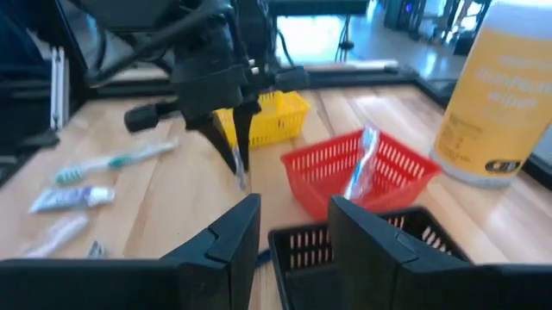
Operator: How far away from the viewer does the surface at 344,211 sit?
Options: 33.8 centimetres | 17.2 centimetres | 4.5 centimetres | 8.8 centimetres
Robot: 8.8 centimetres
Operator: Could you estimate how far the surface at 61,125 is from the camera?
Options: 202.7 centimetres | 79.8 centimetres | 127.2 centimetres | 50.1 centimetres
Robot: 50.1 centimetres
Operator: Give me the range from the camera to the surface at 523,68.
Options: 54.2 centimetres | 28.5 centimetres | 15.0 centimetres
Robot: 28.5 centimetres
Operator: Nearer to camera: the surface at 301,32, or the surface at 35,177?
Options: the surface at 301,32 | the surface at 35,177
Robot: the surface at 35,177
Operator: How far are the surface at 134,130 and the surface at 344,211 from each other?
Options: 14.1 centimetres | 24.0 centimetres
Robot: 24.0 centimetres
Operator: Say the depth of the surface at 259,84.
Options: 28.6 centimetres | 15.8 centimetres | 51.9 centimetres
Robot: 28.6 centimetres
Operator: At what distance from the camera does the surface at 134,130 appear?
Options: 14.4 centimetres | 26.7 centimetres
Robot: 26.7 centimetres
